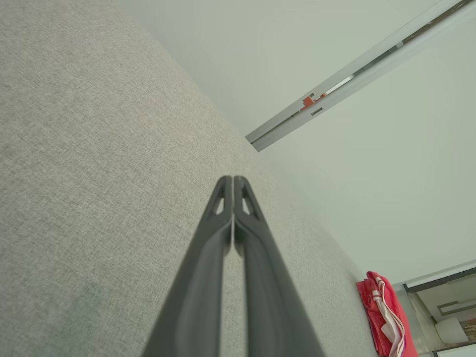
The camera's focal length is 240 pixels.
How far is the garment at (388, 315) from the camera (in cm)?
47.3
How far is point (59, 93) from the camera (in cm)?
19.3
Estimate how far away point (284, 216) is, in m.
0.408
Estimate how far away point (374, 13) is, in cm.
56.9
